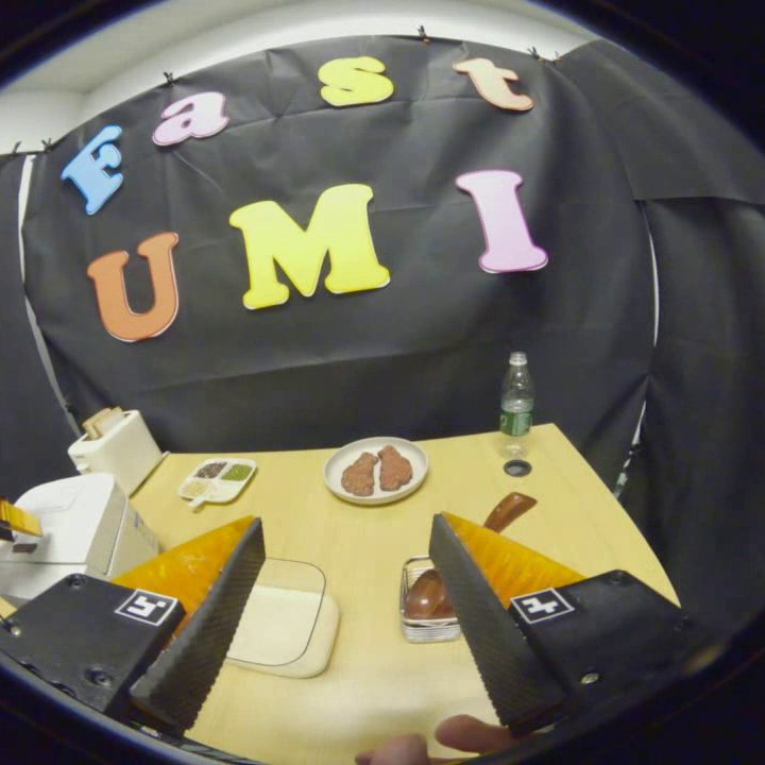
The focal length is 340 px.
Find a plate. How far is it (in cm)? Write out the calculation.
Pixel: (367, 444)
Edge pixels: (324, 470), (427, 470)
Span in pixels = 427 − 324 = 103 px
Physical span ≈ 19.9 cm
Depth = focal length × physical span / span in pixels = 340 × 19.9 / 103 = 65.7 cm
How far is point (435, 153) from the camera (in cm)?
61.5
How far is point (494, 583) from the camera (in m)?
0.083
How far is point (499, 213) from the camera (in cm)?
63.3
